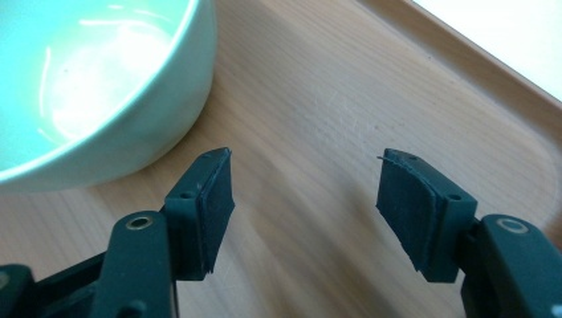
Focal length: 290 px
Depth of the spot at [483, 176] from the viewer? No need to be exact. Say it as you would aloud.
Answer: Twelve centimetres.
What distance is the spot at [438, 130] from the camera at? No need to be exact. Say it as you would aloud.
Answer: Thirteen centimetres.
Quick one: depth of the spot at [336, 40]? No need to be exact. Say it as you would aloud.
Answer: Fourteen centimetres.
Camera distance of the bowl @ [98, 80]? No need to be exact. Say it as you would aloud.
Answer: Fifteen centimetres.
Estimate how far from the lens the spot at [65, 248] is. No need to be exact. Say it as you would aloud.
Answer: Thirteen centimetres.
